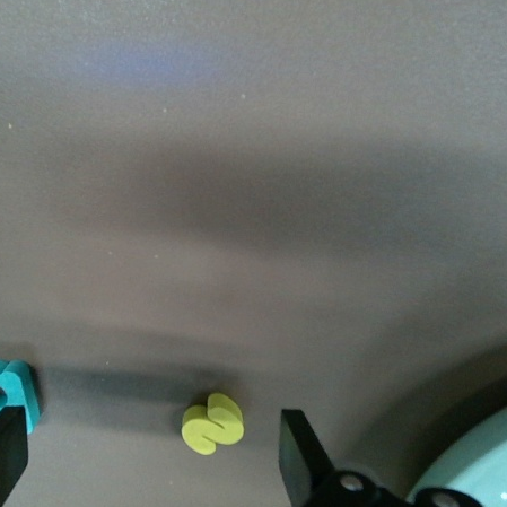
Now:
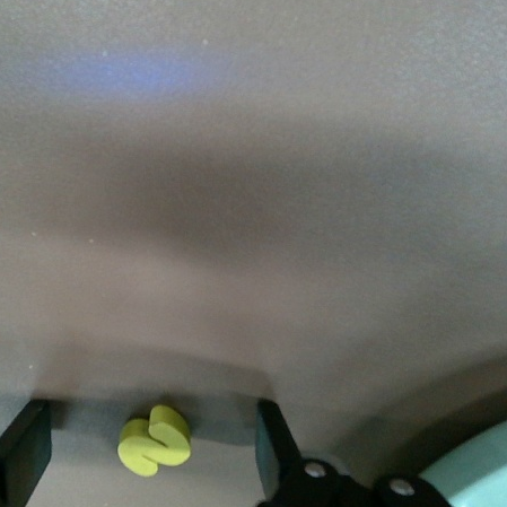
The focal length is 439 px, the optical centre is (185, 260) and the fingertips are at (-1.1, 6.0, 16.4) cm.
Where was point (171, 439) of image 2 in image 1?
[226, 421]
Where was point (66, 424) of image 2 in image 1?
[136, 410]
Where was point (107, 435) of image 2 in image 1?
[172, 419]
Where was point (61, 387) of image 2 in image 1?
[132, 379]
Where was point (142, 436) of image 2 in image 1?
[202, 419]
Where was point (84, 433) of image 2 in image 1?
[151, 418]
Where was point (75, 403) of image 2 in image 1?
[143, 392]
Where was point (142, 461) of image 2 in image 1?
[202, 441]
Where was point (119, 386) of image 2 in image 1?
[180, 376]
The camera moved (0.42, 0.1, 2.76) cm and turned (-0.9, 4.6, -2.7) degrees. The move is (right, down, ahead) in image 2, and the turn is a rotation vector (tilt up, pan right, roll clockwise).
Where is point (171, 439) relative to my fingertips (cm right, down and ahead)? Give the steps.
Match in image 1: (226, 421)
Lens distortion: small
With the camera's turn undone = (226, 421) rotated by (0.9, -4.6, 2.7) degrees = (183, 414)
Parallax in y = 414 − 439 = -25 px
Pixels from centre = 414 − 260 = 154 px
Depth = (focal length × move down − pixels from centre × move ahead) / parallax = (439 × 0.1 − 154 × 2.76) / (-25) = (43.9 − 425.04) / (-25) = -381.14 / (-25) = 15.2 cm
Right of the camera = (x − centre x) × depth / focal length = (171 − 185) × 15.2 / 439 = -0.5 cm
Down from the camera = (y − centre y) × depth / focal length = (439 − 260) × 15.2 / 439 = 6.2 cm
From the fingertips = (right, down, depth) − fingertips = (-0.5, 6.2, 15.2) − (-1.1, 6.0, 16.4) = (0.6, 0.2, -1.2) cm
If I closed now, would that point be between the fingertips? yes
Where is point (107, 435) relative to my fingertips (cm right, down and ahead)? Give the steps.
Match in image 1: (172, 419)
Lens distortion: small
With the camera's turn undone = (172, 419) rotated by (0.9, -4.6, 2.7) degrees = (129, 411)
Parallax in y = 411 − 435 = -24 px
Pixels from centre = 411 − 260 = 151 px
Depth = (focal length × move down − pixels from centre × move ahead) / parallax = (439 × 0.1 − 151 × 2.76) / (-24) = (43.9 − 416.76) / (-24) = -372.86 / (-24) = 15.5 cm
Right of the camera = (x − centre x) × depth / focal length = (107 − 185) × 15.5 / 439 = -2.8 cm
Down from the camera = (y − centre y) × depth / focal length = (435 − 260) × 15.5 / 439 = 6.2 cm
From the fingertips = (right, down, depth) − fingertips = (-2.8, 6.2, 15.5) − (-1.1, 6.0, 16.4) = (-1.7, 0.2, -0.9) cm
If I closed now, would that point be between the fingertips? yes
